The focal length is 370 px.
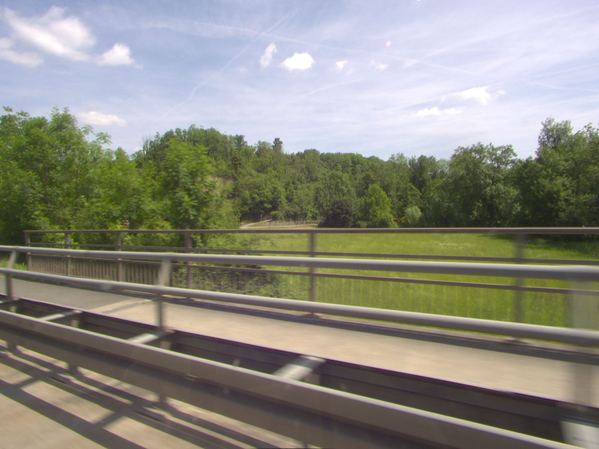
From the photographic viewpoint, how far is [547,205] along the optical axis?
6095 centimetres

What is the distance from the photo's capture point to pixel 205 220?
12.3 metres

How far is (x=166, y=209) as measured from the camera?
13.3m

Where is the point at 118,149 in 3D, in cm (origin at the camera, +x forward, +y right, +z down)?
(1516, -754, -300)

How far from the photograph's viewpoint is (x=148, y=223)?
13410 mm

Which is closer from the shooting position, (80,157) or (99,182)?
(80,157)

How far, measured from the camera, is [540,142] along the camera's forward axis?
75284mm

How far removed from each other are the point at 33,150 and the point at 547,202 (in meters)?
68.2

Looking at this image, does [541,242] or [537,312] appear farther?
[541,242]

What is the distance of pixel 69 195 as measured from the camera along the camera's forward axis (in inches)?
647

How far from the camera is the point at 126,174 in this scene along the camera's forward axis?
40.7 ft

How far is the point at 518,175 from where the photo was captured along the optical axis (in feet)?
254

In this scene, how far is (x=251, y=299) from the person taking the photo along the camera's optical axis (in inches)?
384

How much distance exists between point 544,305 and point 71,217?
78.9 ft

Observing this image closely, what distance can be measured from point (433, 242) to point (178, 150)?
56.9 meters

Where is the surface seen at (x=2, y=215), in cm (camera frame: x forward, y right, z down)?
(1847, -1523, -43)

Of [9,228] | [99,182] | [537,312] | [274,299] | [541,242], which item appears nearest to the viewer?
[274,299]

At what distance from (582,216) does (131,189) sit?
6414 centimetres

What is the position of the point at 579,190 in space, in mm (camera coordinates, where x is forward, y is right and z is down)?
(64175, 47763, -5621)

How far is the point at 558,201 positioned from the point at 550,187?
2.50 meters

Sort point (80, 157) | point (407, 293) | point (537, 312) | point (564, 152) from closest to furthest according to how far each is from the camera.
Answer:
point (80, 157) < point (537, 312) < point (407, 293) < point (564, 152)

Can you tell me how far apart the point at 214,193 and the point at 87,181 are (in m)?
5.91

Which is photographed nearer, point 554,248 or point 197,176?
point 197,176
